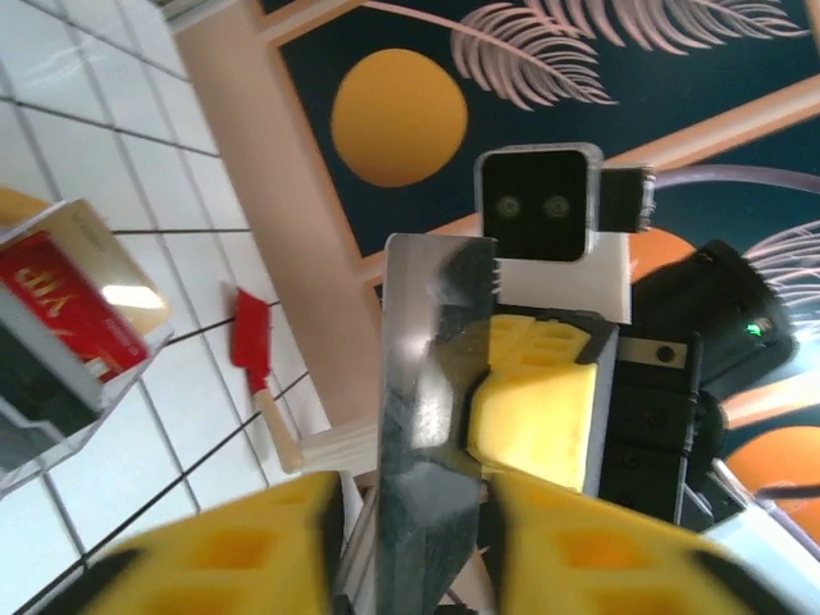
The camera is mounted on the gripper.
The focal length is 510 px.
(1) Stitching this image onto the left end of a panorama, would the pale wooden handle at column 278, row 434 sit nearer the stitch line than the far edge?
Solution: no
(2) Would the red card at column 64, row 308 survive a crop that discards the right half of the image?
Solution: yes
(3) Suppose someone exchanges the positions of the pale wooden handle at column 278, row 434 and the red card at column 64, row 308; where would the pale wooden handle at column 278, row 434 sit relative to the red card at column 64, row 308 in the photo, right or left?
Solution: left
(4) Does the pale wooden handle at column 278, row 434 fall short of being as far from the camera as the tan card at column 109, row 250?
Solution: no
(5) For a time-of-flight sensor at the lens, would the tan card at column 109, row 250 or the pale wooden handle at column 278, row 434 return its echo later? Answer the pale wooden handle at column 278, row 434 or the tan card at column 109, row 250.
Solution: the pale wooden handle
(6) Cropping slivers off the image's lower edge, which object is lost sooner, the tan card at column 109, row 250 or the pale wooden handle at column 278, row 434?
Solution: the pale wooden handle
